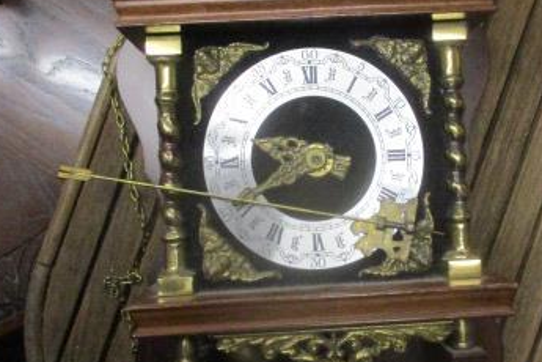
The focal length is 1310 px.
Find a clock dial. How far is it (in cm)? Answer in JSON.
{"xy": [310, 153], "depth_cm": 85.3}
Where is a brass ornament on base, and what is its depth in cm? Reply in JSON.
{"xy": [336, 356], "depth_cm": 86.9}
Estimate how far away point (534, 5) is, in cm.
104.4
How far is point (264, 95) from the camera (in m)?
0.855
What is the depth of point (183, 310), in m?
0.820
